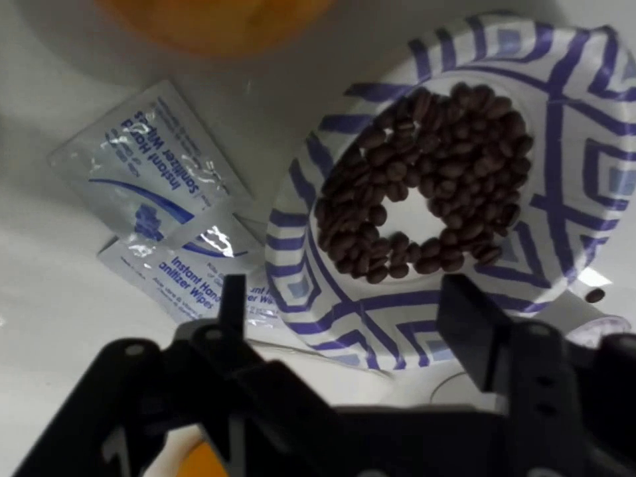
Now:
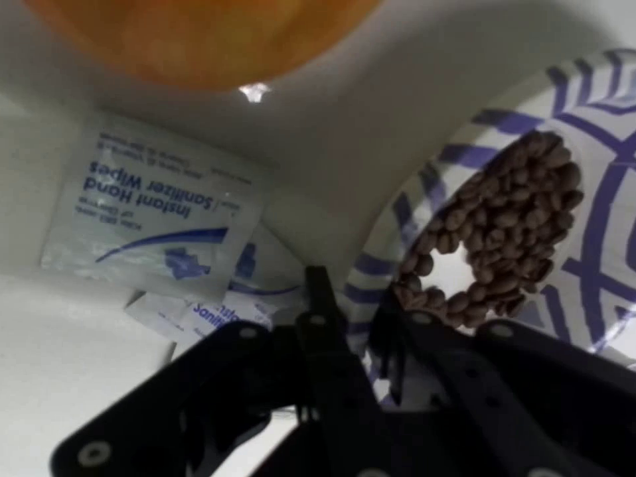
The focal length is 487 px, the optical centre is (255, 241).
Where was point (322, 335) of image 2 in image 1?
on the gripper
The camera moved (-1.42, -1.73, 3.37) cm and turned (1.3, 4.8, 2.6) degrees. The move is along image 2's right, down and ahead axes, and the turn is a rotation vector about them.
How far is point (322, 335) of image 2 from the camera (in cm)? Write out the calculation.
Match in image 1: it moves with the camera, so can't triangulate
Depth by eye ≈ 12.0 cm
